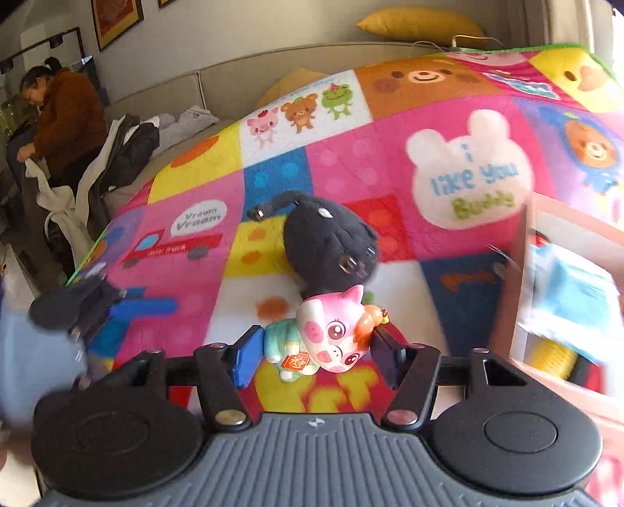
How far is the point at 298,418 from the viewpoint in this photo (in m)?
0.056

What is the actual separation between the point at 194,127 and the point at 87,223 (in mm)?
618

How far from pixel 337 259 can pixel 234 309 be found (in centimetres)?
10.9

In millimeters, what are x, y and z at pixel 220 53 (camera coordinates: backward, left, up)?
(-1098, 474, 1033)

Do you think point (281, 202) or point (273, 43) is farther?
point (273, 43)

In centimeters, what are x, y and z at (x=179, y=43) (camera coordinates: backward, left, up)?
(-112.4, 75.2, 121.3)

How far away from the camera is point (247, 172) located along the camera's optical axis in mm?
398

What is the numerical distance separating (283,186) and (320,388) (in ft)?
0.879

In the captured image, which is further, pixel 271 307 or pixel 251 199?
pixel 251 199

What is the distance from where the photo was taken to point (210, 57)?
1126 millimetres

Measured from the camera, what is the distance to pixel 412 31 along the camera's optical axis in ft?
2.150

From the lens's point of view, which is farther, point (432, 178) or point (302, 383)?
point (432, 178)

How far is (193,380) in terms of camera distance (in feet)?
0.281

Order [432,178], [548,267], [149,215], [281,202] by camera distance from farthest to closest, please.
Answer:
[149,215] > [432,178] > [281,202] > [548,267]

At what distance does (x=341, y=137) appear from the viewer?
355mm

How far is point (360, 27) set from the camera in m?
0.709

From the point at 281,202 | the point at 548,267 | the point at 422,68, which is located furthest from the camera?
the point at 422,68

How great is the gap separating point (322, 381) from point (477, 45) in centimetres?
82.4

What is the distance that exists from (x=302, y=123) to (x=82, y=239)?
1.120 m

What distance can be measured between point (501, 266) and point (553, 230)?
7.2 cm

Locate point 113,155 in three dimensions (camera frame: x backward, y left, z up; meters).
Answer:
(-0.934, 0.848, 0.452)

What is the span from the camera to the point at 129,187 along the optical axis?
804mm

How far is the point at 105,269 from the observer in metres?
0.337
